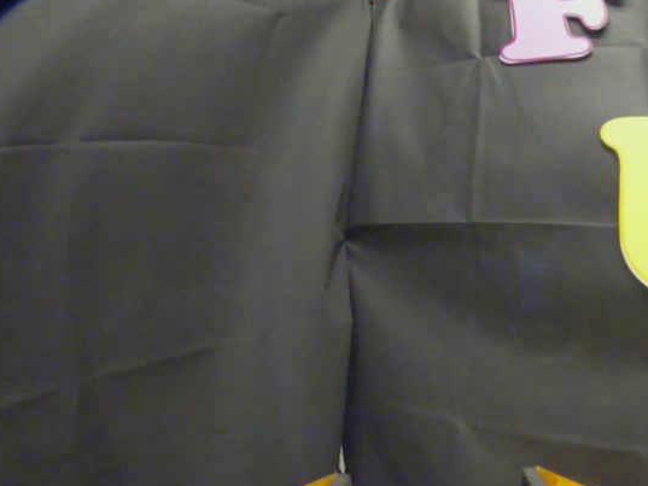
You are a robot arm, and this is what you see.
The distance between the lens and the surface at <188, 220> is 62.3 centimetres.
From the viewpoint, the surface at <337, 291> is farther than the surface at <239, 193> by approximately 11.5 centimetres.
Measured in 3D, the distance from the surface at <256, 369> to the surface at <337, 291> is 24.9 centimetres.
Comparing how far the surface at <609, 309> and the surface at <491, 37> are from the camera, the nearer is the surface at <609, 309>.
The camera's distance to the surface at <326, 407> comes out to 75.1 centimetres.
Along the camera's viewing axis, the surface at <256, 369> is 67.0 centimetres out.
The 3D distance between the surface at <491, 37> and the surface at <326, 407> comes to 95.9 centimetres.
